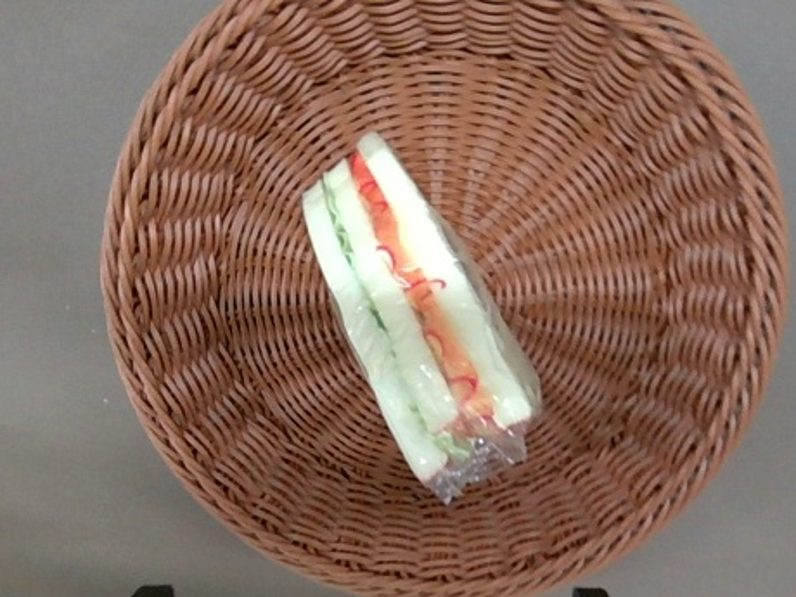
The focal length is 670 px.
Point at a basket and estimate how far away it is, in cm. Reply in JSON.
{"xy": [649, 305], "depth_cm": 32.6}
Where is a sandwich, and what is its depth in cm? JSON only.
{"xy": [416, 331], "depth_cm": 24.1}
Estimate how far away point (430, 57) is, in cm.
30.1
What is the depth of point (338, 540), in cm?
33.8
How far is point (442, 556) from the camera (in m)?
0.339
